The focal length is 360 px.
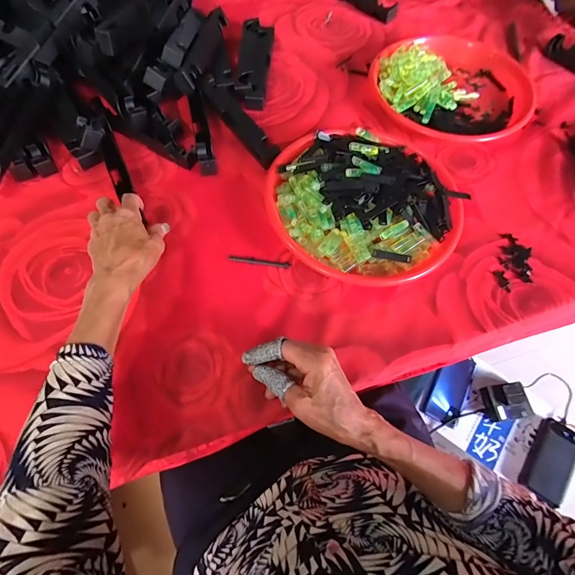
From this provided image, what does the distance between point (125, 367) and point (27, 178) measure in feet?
1.146

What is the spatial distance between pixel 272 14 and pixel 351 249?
56.7 cm

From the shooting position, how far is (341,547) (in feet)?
0.992

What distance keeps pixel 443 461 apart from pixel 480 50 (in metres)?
0.647

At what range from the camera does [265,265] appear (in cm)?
46.8

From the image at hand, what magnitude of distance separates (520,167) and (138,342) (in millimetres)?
590

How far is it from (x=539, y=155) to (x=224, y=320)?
0.527m

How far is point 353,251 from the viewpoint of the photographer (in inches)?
18.20

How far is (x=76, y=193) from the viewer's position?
51.5 cm

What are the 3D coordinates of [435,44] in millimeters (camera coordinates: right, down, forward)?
(254, -419, 649)

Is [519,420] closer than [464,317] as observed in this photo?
No

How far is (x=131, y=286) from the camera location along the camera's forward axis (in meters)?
0.356

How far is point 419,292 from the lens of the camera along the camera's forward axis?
0.459m

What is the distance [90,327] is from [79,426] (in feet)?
0.285

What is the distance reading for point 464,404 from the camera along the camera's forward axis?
2.706ft

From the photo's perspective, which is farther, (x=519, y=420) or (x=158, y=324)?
(x=519, y=420)

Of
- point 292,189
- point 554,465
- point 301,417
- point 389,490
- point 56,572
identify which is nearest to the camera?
point 56,572

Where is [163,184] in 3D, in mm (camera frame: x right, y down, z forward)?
(-183, -151, 527)

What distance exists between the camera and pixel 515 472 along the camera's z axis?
0.762 metres

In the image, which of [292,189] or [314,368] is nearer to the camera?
[314,368]

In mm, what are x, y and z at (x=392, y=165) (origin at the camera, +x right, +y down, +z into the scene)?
(136, -159, 484)

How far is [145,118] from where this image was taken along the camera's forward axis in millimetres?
519

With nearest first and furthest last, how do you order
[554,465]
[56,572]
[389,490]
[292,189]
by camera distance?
[56,572]
[389,490]
[292,189]
[554,465]
